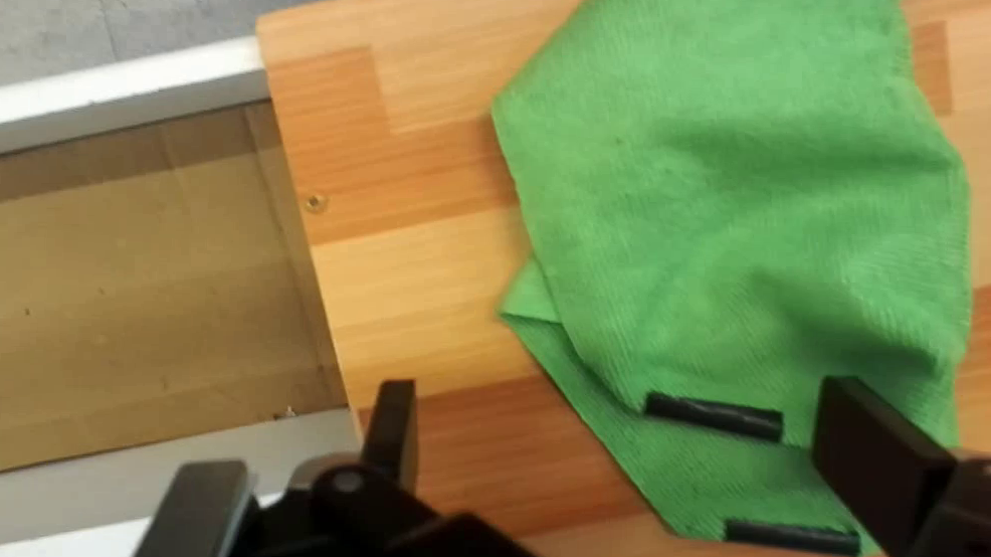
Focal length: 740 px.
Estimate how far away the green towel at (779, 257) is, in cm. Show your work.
Physical size ≈ 13.8 cm
Edges: (525, 263), (969, 254)
Apparent size = √((969 − 525)² + (263 − 254)²) = 444 px
Depth = focal length × physical size ÷ apparent size = 740 × 13.8 ÷ 444 = 23.0 cm
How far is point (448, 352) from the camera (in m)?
0.264
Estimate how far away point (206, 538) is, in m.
0.094
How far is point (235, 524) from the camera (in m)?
0.098
